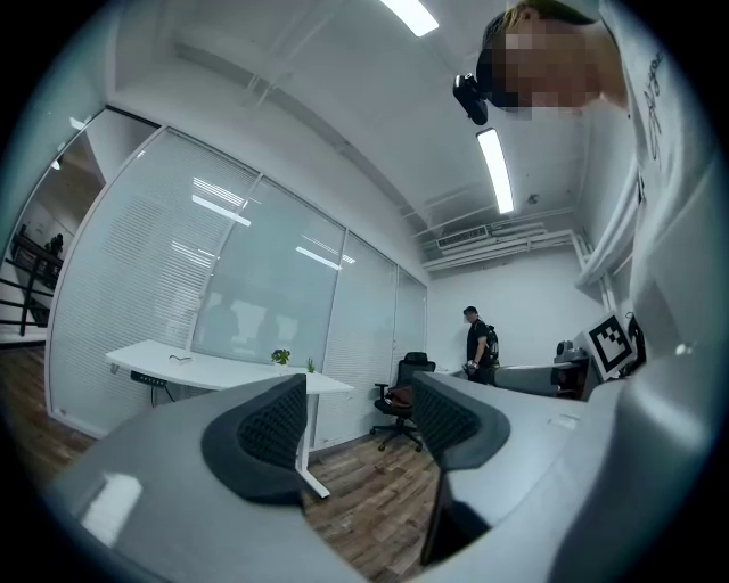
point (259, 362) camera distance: 1.11 m
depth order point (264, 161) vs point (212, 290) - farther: point (264, 161)
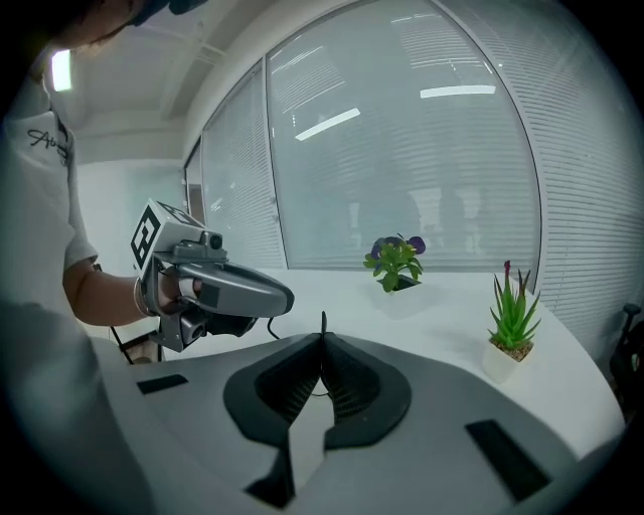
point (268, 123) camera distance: 0.65 m
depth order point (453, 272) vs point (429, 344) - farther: point (453, 272)
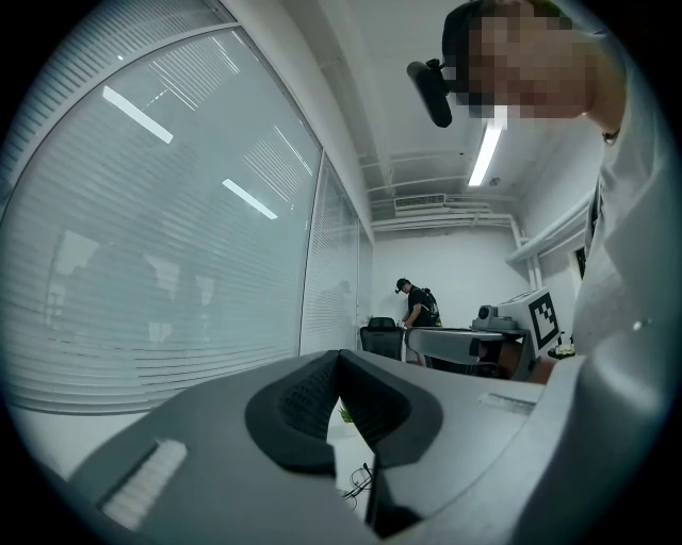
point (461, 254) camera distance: 2.73 m
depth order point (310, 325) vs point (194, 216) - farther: point (310, 325)
